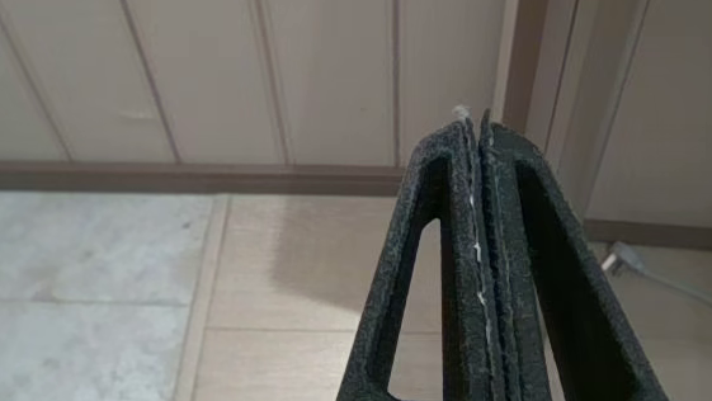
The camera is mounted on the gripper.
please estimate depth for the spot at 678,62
0.674 metres
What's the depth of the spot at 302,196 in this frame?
0.935 metres
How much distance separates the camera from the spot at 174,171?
0.918 metres
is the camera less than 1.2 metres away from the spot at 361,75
yes
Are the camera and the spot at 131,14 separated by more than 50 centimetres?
yes
